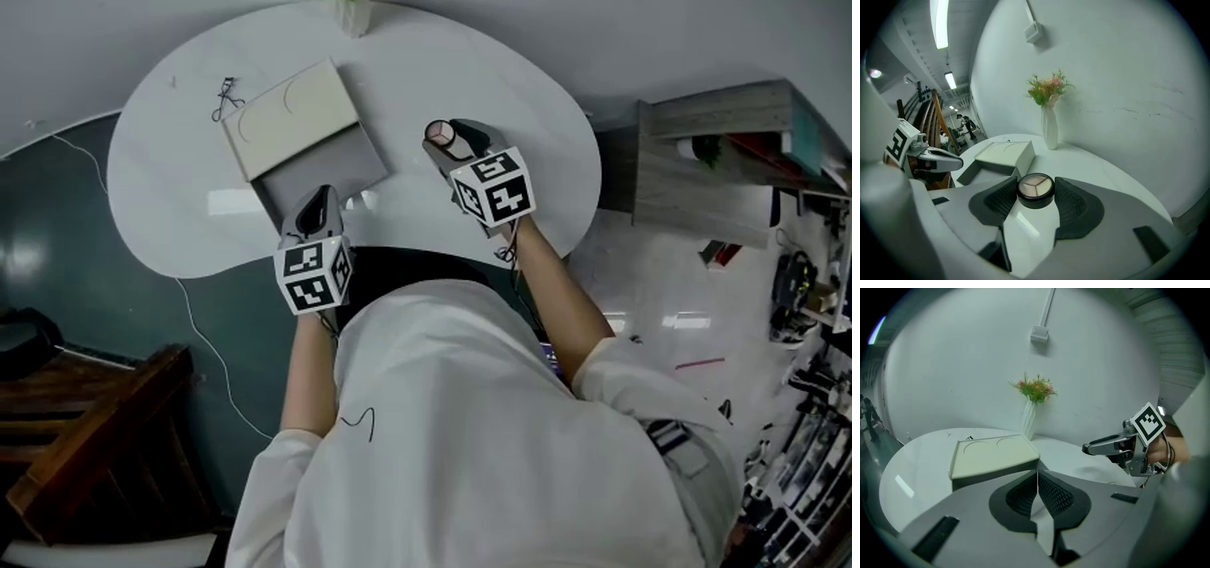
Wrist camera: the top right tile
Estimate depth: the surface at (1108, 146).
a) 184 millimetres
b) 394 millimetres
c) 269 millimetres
c

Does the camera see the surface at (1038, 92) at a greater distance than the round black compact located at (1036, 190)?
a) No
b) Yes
b

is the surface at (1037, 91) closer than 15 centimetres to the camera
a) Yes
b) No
b

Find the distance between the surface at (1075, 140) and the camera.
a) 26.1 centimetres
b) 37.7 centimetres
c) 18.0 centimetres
b

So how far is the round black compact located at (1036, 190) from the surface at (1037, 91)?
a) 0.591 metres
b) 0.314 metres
b

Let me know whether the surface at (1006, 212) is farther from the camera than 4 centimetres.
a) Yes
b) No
a

